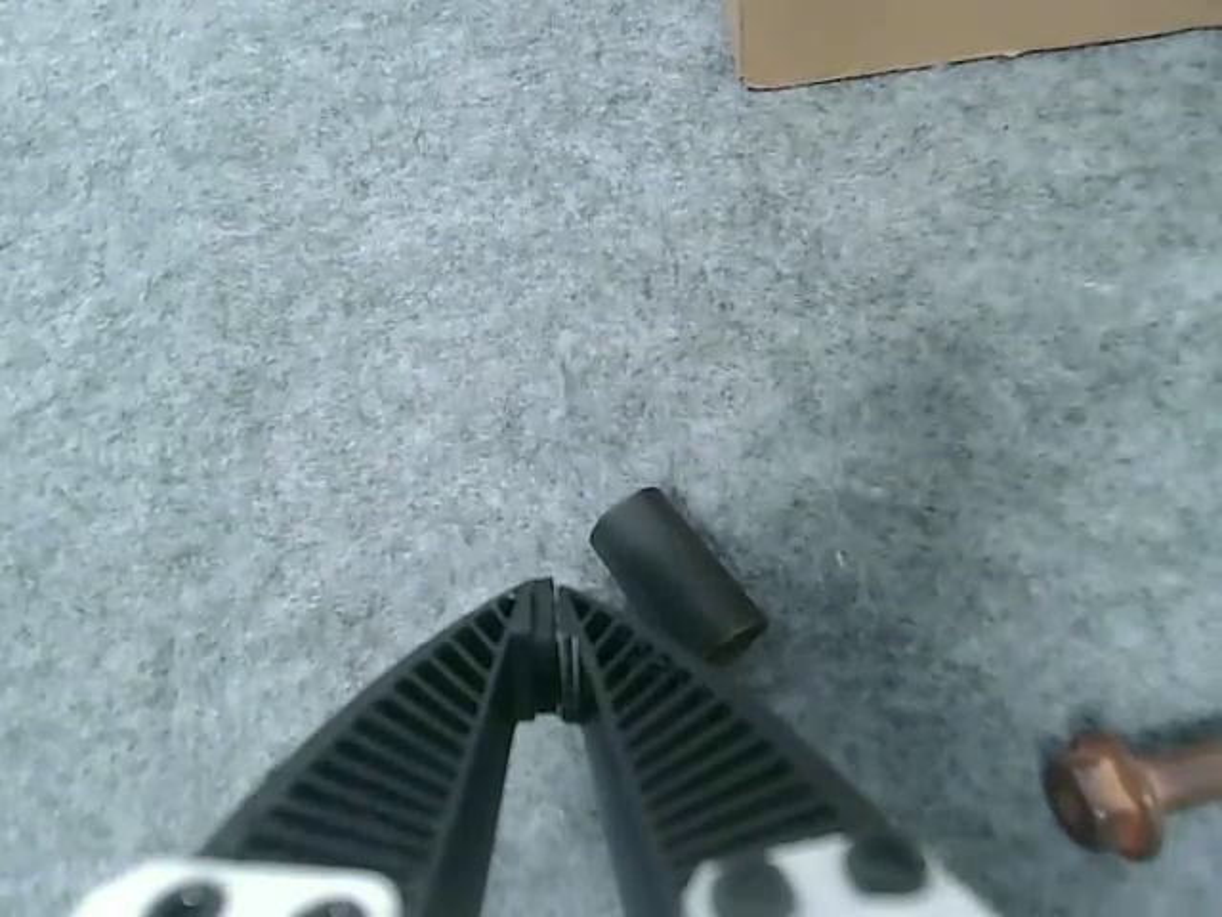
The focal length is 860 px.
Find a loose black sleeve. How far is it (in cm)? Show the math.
Position in the image: (676, 575)
Opposite edges: (611, 507), (736, 657)
Apparent size = sqrt((736 - 611)^2 + (657 - 507)^2) = 195 px
True size: about 3.6 cm
Distance from the camera = focal length * true size / apparent size = 860 * 3.6 / 195 = 15.9 cm
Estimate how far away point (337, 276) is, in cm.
21.8
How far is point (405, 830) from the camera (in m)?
0.09
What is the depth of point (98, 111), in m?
0.26
